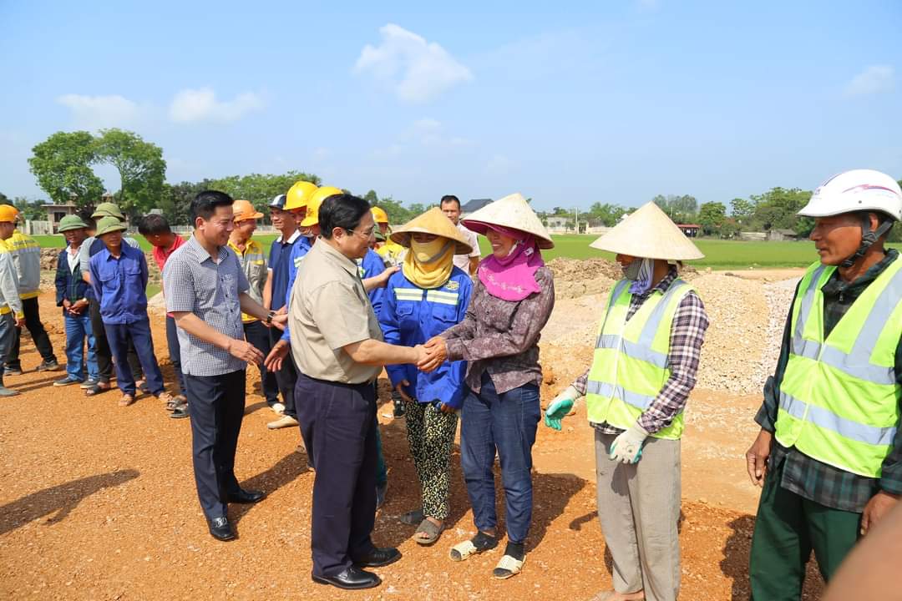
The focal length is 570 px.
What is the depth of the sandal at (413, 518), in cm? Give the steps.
Edge pixels: (399, 522), (424, 515)
True span ≈ 18.9 cm
Apparent span = sqrt((424 - 399)^2 + (522 - 515)^2) = 26 px
Distance = focal length * true span / apparent span = 570 * 18.9 / 26 = 414.3 cm
